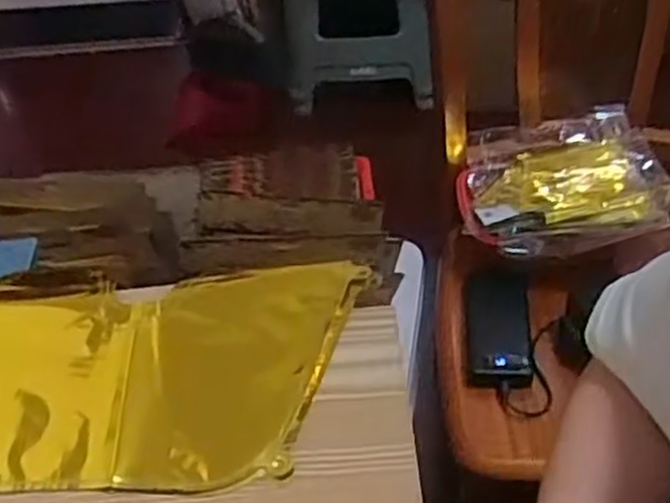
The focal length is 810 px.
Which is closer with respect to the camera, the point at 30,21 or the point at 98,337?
the point at 98,337

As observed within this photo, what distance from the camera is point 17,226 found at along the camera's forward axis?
826 millimetres

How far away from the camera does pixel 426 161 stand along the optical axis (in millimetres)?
1397

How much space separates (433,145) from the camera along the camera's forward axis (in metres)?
1.401

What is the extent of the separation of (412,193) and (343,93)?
2.835 feet

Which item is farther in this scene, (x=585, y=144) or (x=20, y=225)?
(x=585, y=144)

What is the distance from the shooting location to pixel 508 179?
1087 millimetres

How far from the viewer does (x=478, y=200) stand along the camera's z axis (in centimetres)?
106.3

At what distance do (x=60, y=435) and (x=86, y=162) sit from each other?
7.765 ft

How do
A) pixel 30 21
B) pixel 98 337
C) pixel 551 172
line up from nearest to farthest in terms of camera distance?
pixel 98 337 → pixel 551 172 → pixel 30 21

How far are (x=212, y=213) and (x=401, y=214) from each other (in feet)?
1.961

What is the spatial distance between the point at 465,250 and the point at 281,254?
10.90 inches

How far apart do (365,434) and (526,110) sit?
0.747 meters

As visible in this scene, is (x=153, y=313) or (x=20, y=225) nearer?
(x=153, y=313)

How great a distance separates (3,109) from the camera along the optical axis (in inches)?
102.90

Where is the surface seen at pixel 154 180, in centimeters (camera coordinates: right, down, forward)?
(-23.7, -9.3, 107.0)

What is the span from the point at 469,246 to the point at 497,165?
0.181 m

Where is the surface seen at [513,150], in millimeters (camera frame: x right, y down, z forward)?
(250, -141, 1119)

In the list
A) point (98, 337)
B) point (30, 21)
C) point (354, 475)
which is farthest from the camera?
point (30, 21)

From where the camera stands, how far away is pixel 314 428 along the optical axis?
50.7 cm

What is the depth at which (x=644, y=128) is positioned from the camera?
114.0 cm

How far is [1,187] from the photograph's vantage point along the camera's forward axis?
2.786ft

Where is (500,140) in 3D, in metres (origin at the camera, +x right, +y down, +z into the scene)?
(0.234, -0.157, 1.131)
